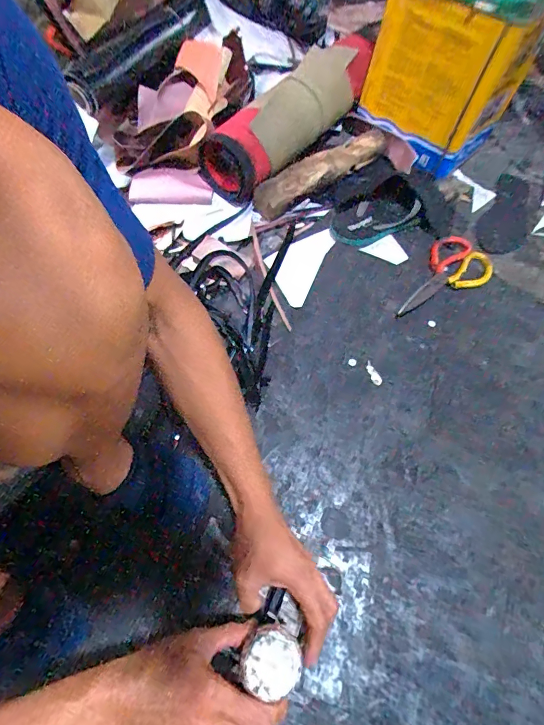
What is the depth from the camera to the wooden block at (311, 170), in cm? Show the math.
Edges: (254, 208), (382, 132)
Physical size parallel to the image plane ≈ 28.8 cm
Size in the image = √((382 - 254)² + (208 - 132)²) = 149 px
Focal length ≈ 410 px
Depth = focal length × physical size / size in the image = 410 × 28.8 / 149 = 79.2 cm
